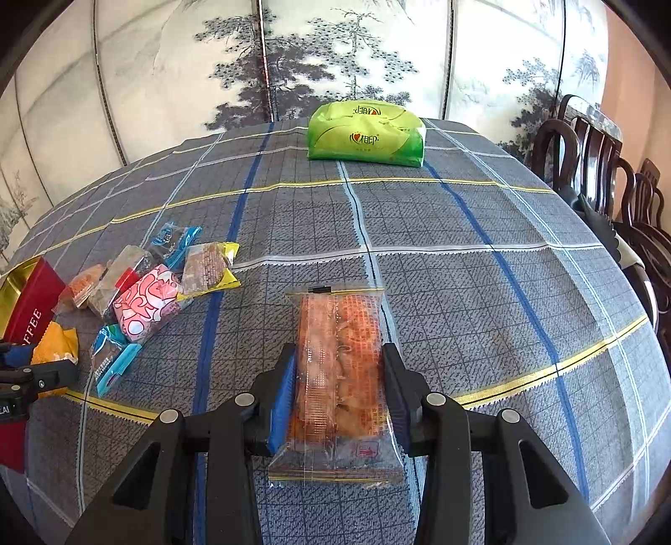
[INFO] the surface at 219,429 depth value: 6.0 cm.
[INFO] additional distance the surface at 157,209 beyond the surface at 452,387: 12.4 cm.
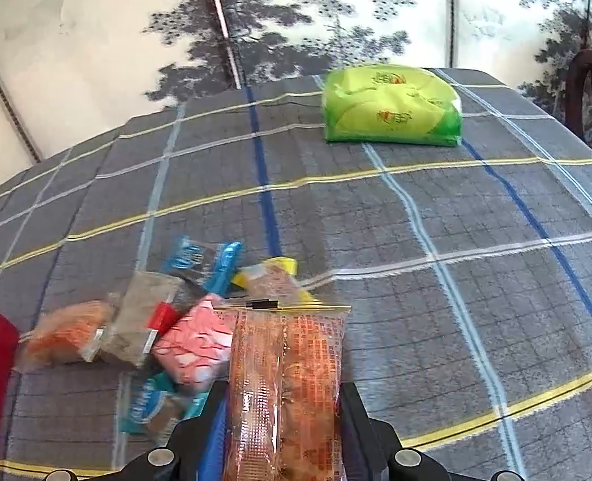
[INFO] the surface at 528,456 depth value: 12.1 cm.
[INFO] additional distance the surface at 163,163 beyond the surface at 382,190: 8.8 cm.
